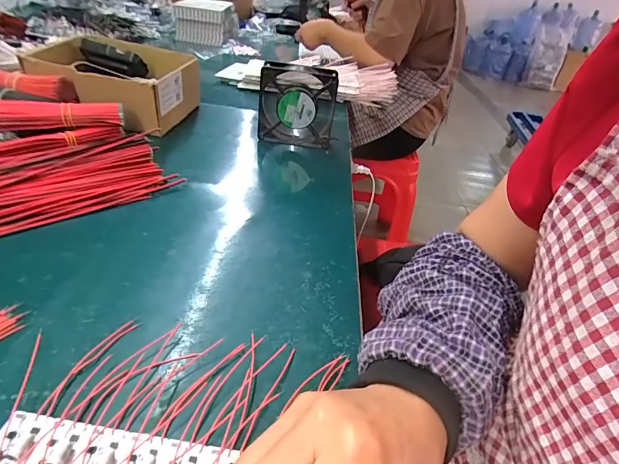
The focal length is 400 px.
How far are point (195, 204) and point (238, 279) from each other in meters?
0.148

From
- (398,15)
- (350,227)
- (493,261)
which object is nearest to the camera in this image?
(493,261)

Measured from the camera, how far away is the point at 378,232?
1.745 meters

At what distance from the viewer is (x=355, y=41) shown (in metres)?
1.040

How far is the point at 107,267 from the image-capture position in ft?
1.300

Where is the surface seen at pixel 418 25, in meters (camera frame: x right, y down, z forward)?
(0.278, -0.527, 1.014)

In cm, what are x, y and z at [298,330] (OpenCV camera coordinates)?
(-0.9, 8.6, 35.0)

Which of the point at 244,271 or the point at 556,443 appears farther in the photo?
the point at 244,271

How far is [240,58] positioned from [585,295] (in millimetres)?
1070

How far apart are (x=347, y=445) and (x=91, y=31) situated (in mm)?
1316

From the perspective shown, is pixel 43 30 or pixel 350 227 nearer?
pixel 350 227

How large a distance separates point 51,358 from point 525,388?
328 millimetres

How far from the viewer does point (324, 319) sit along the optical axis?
14.32 inches

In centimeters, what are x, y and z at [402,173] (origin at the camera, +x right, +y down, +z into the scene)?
(30.3, -19.3, 130.4)

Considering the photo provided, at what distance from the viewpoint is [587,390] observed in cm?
18.9

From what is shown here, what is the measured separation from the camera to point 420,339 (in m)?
0.263

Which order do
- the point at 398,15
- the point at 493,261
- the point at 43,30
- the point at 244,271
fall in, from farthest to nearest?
1. the point at 43,30
2. the point at 398,15
3. the point at 244,271
4. the point at 493,261

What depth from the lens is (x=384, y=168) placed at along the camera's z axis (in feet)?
4.204

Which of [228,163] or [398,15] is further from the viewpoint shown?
[398,15]

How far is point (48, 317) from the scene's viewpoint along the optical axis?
0.333 meters

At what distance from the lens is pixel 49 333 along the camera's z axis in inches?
12.60

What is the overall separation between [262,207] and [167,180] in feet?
0.417

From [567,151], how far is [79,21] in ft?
4.157
